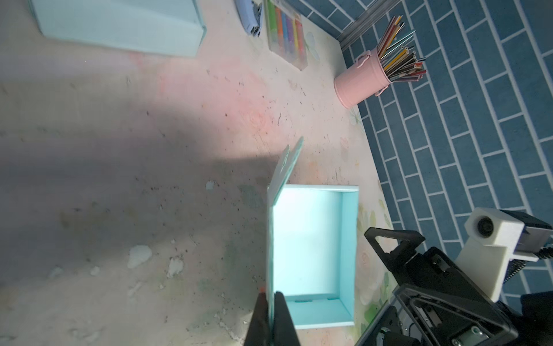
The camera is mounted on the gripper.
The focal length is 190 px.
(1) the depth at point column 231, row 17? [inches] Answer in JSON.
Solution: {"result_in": 13.6}
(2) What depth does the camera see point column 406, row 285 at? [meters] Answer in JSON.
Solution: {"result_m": 0.190}
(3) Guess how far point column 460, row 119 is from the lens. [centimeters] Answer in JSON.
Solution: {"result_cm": 50.2}
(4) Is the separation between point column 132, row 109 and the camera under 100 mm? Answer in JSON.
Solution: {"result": false}
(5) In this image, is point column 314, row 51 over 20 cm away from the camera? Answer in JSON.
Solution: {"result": true}
